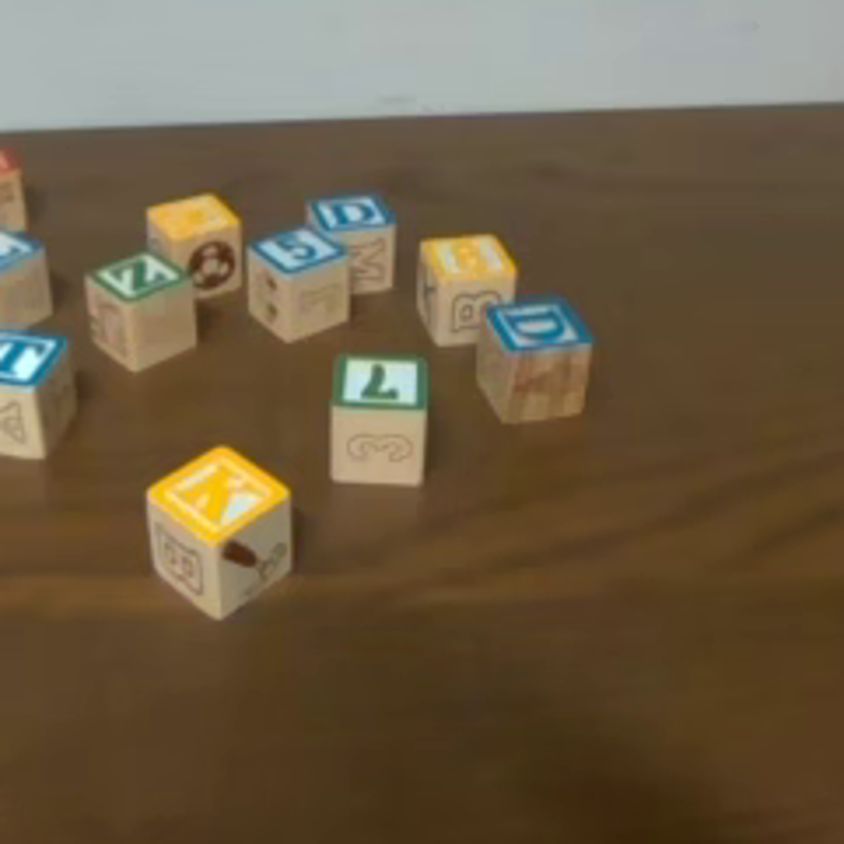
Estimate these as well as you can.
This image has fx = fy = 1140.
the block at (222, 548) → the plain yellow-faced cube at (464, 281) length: 159 mm
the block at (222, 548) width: 43 mm
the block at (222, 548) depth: 304 mm
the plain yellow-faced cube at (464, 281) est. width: 36 mm
